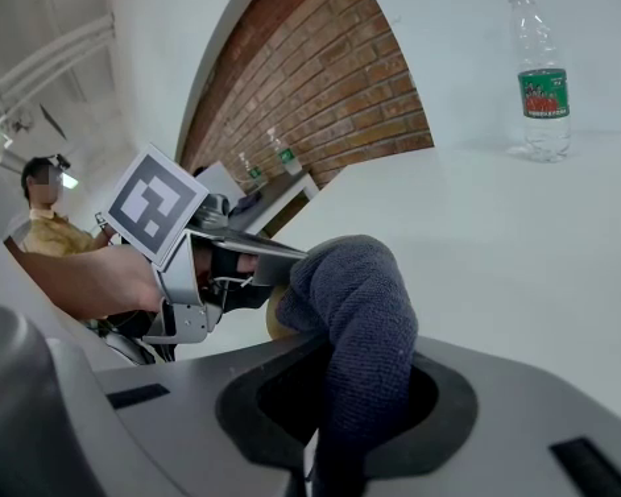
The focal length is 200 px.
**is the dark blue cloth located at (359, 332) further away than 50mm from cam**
yes

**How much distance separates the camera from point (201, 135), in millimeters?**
1354mm

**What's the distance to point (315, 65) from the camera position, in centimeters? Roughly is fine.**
49cm

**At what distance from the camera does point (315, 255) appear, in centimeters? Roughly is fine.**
11cm

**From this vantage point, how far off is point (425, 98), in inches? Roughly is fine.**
10in

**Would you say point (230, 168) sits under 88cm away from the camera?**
no

